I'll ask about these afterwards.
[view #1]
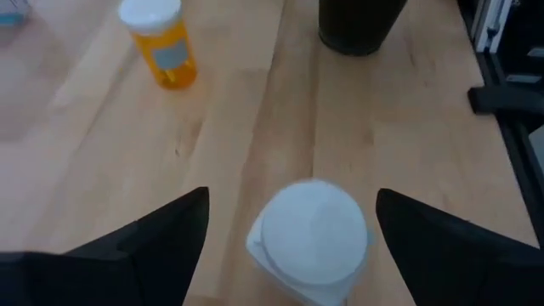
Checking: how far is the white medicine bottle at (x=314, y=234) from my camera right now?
~101 mm.
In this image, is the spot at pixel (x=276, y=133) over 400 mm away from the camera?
Nope.
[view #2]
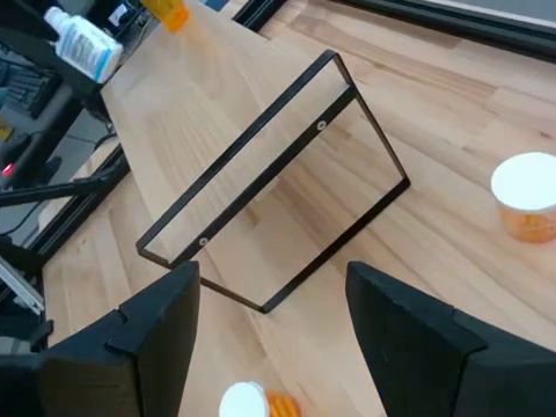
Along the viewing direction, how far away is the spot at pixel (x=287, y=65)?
~332 mm.
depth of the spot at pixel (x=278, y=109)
~262 mm.
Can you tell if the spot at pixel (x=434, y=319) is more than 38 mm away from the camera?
Yep.
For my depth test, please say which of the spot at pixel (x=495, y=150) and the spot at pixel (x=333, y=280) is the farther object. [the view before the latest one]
The spot at pixel (x=495, y=150).
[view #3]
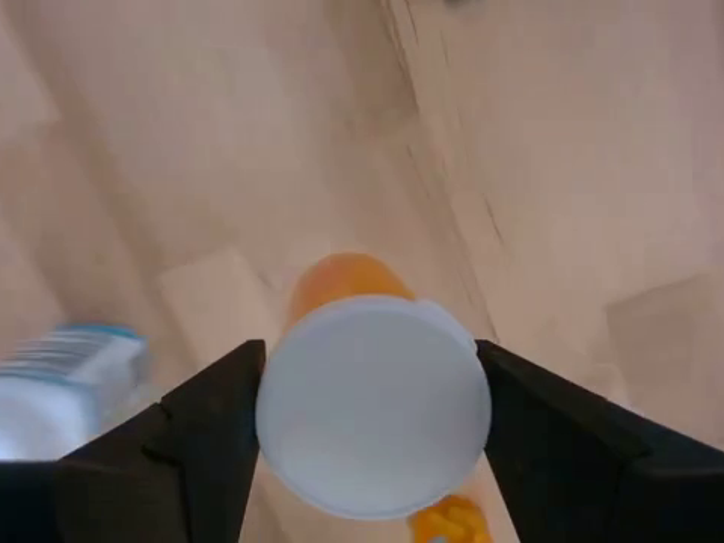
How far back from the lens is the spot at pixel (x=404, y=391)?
~88 mm.
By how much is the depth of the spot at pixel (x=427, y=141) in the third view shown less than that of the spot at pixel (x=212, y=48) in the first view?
76 mm.
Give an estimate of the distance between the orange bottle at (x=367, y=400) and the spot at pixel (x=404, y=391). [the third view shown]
~7 mm.
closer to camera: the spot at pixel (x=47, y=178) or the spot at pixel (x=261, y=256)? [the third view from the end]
The spot at pixel (x=261, y=256).
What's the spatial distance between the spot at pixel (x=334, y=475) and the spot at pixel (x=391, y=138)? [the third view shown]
~144 mm.
